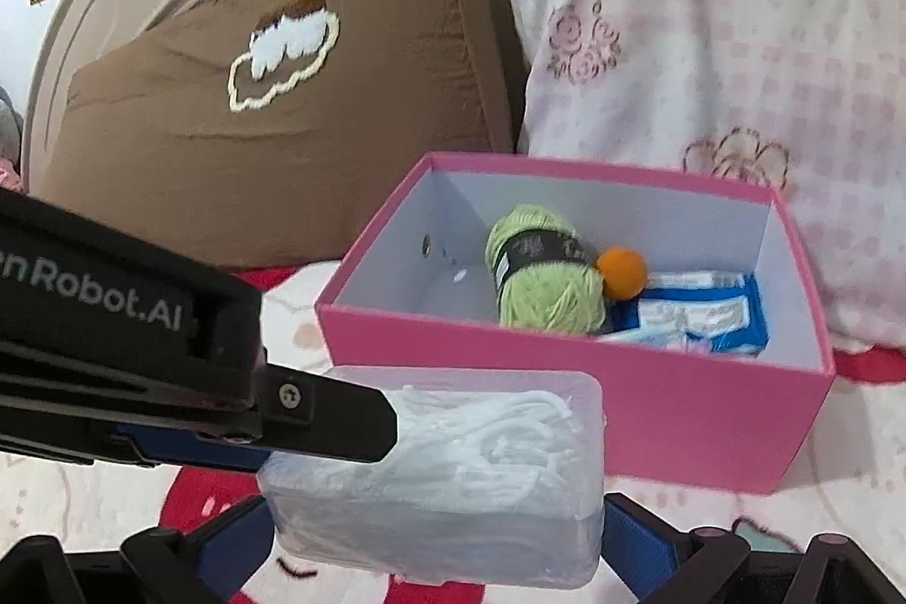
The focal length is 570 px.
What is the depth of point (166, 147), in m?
0.480
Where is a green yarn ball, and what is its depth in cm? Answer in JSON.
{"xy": [556, 296], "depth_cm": 32.7}
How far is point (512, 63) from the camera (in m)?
0.423
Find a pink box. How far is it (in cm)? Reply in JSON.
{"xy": [724, 422], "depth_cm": 23.4}
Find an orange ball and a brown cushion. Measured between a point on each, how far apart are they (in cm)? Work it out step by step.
Orange ball: pixel (624, 268), depth ≈ 35.6 cm
Brown cushion: pixel (157, 159), depth ≈ 48.1 cm
Gap across the image ≈ 42.3 cm
Depth gap = 48.1 - 35.6 = 12.5 cm
Straight-line distance = √(gap across the image² + depth gap²) = √(42.3² + 12.5²) = 44.1 cm
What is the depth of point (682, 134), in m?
0.343
